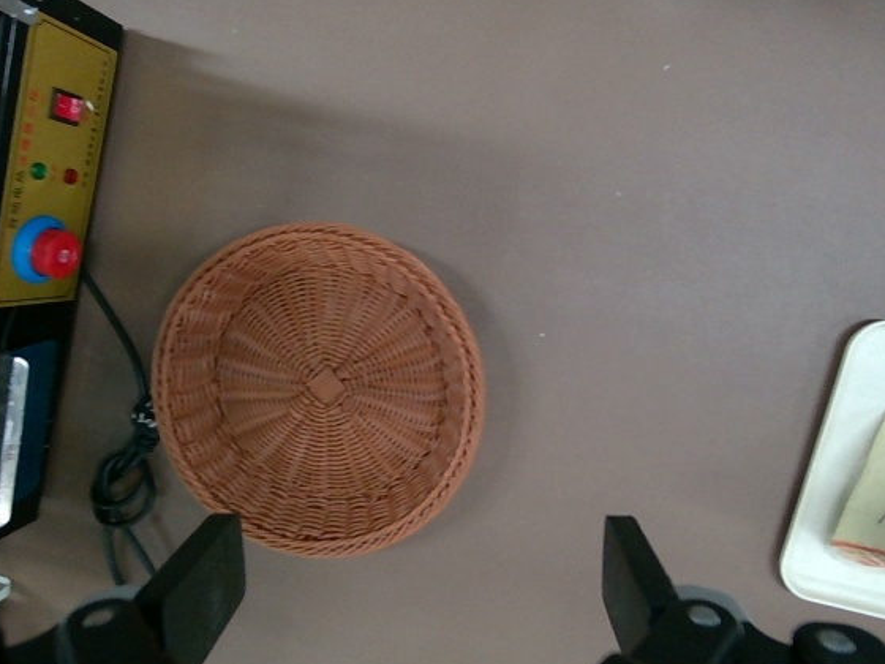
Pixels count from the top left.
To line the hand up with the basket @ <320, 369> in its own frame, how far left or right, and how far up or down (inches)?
Left 5.0 inches and down 2.0 inches
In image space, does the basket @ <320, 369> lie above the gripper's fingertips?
Yes
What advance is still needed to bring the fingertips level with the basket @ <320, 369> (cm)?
39.6 centimeters
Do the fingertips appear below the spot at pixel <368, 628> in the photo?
No
